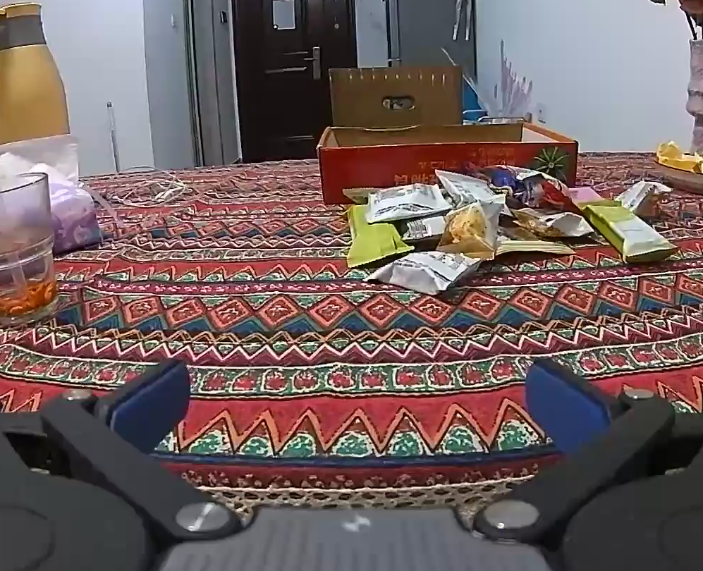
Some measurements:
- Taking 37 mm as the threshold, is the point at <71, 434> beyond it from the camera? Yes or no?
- yes
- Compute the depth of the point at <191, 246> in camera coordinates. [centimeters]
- 51.1 cm
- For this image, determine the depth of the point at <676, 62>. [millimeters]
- 1037 mm
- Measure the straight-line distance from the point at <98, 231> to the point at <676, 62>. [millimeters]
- 1291 mm
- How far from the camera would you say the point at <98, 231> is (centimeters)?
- 52.4 cm
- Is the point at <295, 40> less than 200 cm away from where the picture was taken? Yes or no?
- no
